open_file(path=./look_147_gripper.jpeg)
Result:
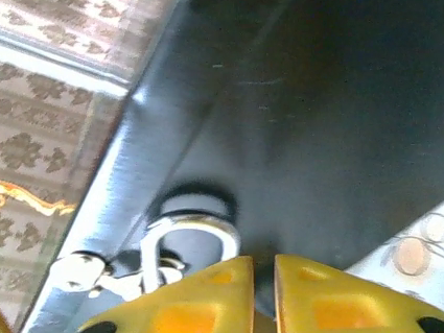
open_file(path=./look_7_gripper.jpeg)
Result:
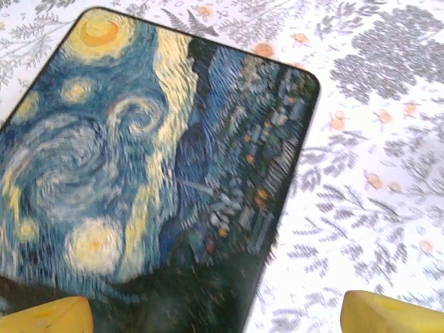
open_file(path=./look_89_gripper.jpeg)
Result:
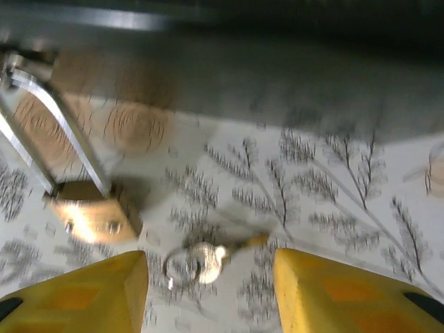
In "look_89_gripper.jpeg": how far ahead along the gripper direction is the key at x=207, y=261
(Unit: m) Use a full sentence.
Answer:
The remaining forward travel before the fingers are even with the key at x=207, y=261 is 0.019 metres.
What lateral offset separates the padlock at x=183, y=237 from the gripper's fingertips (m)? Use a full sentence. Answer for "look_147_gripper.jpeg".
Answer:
Lining my fingers up with the padlock at x=183, y=237 takes a sideways move of 0.021 metres to the left.
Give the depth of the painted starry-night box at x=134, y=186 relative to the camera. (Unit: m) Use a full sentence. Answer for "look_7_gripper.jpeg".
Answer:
The range from the camera to the painted starry-night box at x=134, y=186 is 0.181 metres.
